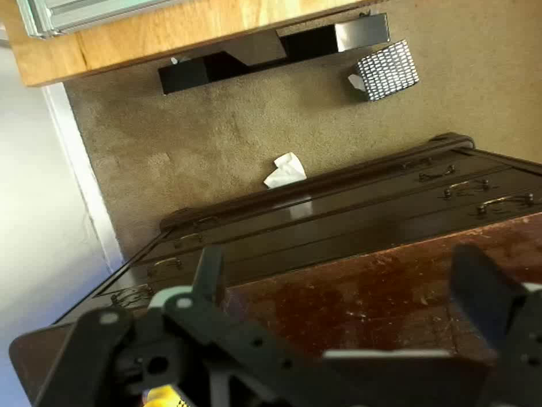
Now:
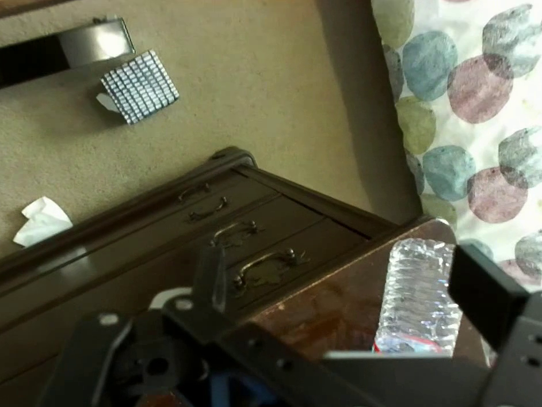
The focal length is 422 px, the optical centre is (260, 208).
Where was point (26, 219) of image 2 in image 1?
[276, 167]
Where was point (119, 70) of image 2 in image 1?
[374, 55]
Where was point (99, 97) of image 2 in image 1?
[350, 77]
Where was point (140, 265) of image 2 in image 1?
[383, 201]
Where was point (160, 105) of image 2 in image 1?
[400, 87]
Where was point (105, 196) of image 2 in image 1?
[335, 160]
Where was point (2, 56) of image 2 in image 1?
[287, 41]
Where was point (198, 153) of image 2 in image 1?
[419, 134]
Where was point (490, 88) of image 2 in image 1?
out of view
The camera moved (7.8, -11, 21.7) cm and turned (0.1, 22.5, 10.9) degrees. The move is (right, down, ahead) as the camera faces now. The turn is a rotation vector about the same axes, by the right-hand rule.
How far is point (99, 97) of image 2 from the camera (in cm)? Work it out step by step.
In image 1: (350, 77)
Lens distortion: small
Without the rotation = (350, 77) rotated by (-0.1, -22.5, -10.9) degrees = (156, 78)
Shift in x = 156 - 99 = 57 px
Pixels from centre = 156 - 260 = -104 px
Depth = (focal length × move right - pixels from centre × move ahead) / shift = (422 × 7.8 - (-104) × 21.7) / 57 = (3291.6 - (-2256.8)) / 57 = 5548.4 / 57 = 97.3 cm
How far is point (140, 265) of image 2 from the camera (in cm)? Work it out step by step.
In image 1: (383, 201)
Lens distortion: small
Without the rotation = (383, 201) rotated by (-0.1, -22.5, -10.9) degrees = (211, 195)
Shift in x = 211 - 140 = 71 px
Pixels from centre = 211 - 260 = -49 px
Depth = (focal length × move right - pixels from centre × move ahead) / shift = (422 × 7.8 - (-49) × 21.7) / 71 = (3291.6 - (-1063.3)) / 71 = 4354.9 / 71 = 61.3 cm
